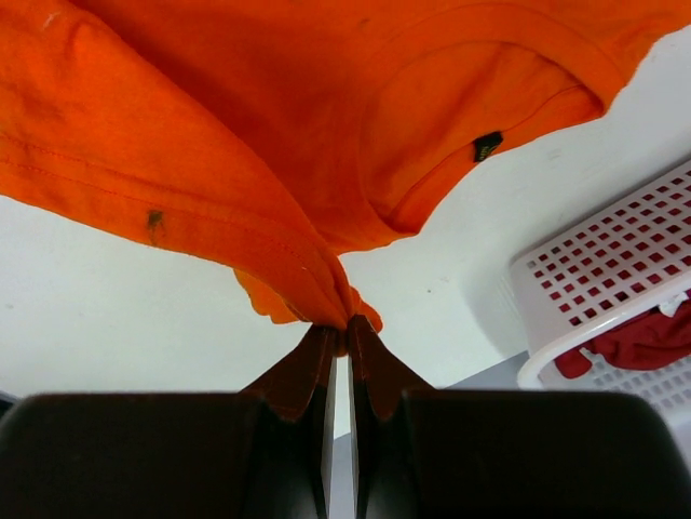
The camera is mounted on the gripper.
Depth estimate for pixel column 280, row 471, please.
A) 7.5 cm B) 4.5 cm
B) 4.5 cm
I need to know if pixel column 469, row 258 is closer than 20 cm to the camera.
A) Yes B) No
B) No
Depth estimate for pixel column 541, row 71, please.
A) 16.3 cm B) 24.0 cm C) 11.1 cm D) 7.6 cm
B) 24.0 cm
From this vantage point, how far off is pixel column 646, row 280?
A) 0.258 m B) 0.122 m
A) 0.258 m
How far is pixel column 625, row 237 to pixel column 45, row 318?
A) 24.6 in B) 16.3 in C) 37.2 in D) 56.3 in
B) 16.3 in
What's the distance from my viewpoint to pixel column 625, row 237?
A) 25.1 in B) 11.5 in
B) 11.5 in
